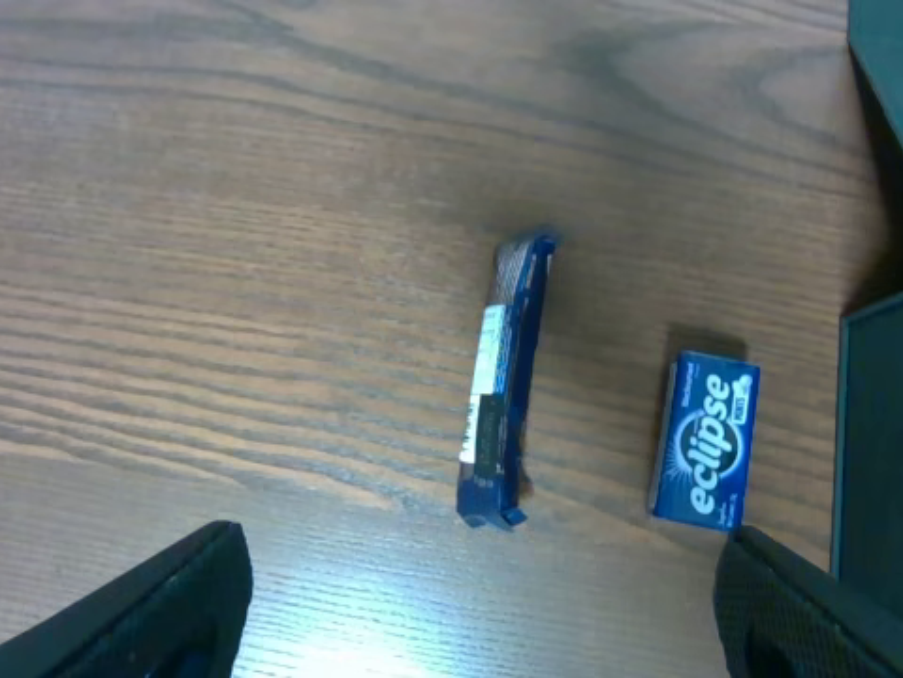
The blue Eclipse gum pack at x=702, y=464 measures 1.5 inches across.
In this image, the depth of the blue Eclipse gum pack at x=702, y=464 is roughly 10.7 inches.
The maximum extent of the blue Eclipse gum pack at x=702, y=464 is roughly 3.0 inches.
